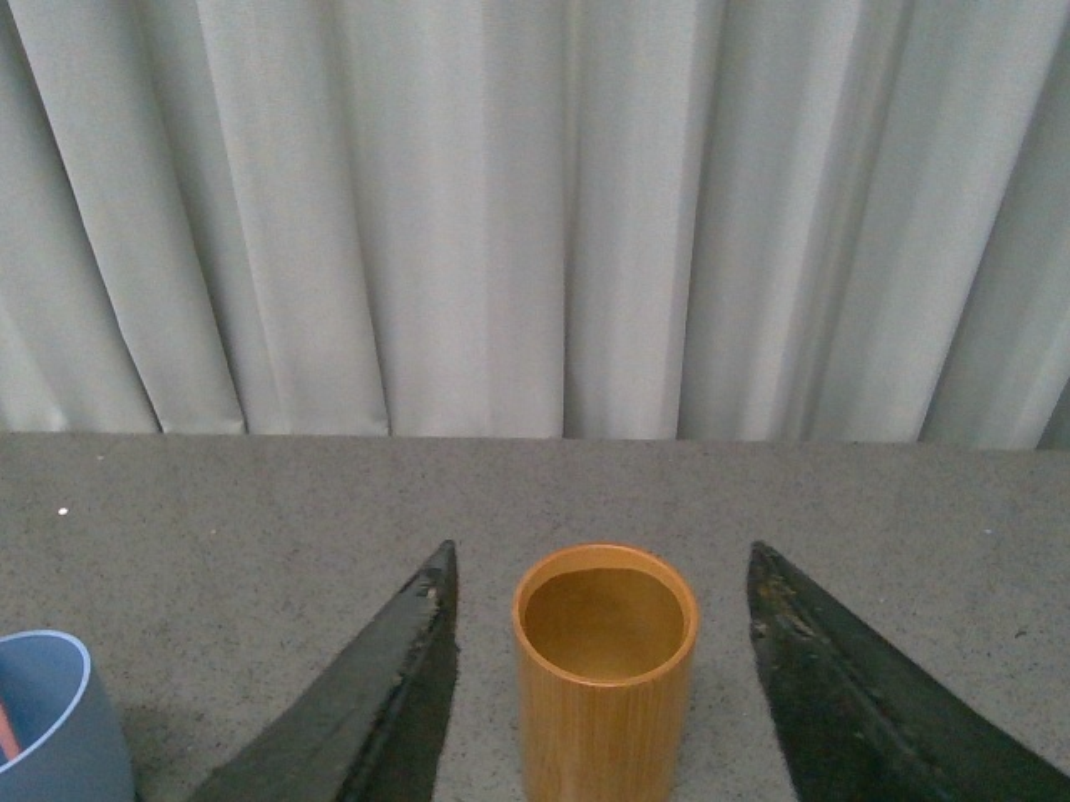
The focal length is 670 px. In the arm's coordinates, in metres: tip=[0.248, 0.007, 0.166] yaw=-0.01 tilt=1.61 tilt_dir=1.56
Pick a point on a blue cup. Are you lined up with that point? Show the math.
Blue cup: at (39, 776)
Spot straight below the gripper: below the picture
Error right in the picture ~ -0.223 m
Error up in the picture ~ 0.095 m
Picture right, in the arm's axes = (cos(yaw), sin(yaw)) = (cos(-0.01), sin(-0.01)) = (1.000, -0.010)
Picture up, in the arm's axes = (-sin(yaw), cos(yaw)) = (0.010, 1.000)
Move = error right * picture right + error up * picture up = -0.223 * (1.000, -0.010) + 0.095 * (0.010, 1.000) = (-0.222, 0.097) m
Target = tip + move = (0.248, 0.007) + (-0.222, 0.097) = (0.026, 0.104) m
Length of the move = sqrt((-0.222)**2 + 0.097**2) = 0.242 m
Lined up (within 0.02 m)? 0.242 >= 0.02, so no
